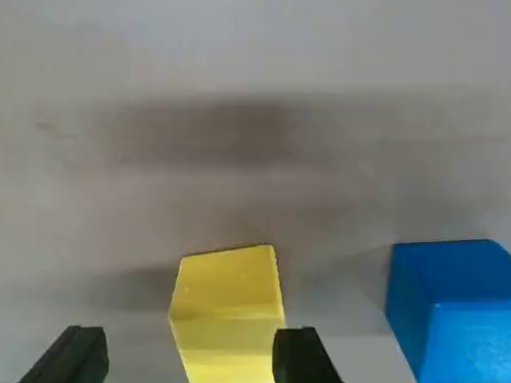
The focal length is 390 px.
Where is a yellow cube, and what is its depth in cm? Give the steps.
Location: (227, 315)
Edges: (171, 327), (283, 314)
Span in the image = √((283 − 171)² + (327 − 314)²) = 113 px
Actual span ≈ 4.8 cm
Depth = focal length × actual span ÷ span in the image = 390 × 4.8 ÷ 113 = 16.6 cm
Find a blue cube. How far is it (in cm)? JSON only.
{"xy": [459, 311], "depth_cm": 15.8}
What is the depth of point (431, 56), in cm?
16.2
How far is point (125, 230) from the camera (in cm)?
20.4
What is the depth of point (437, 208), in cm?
19.1
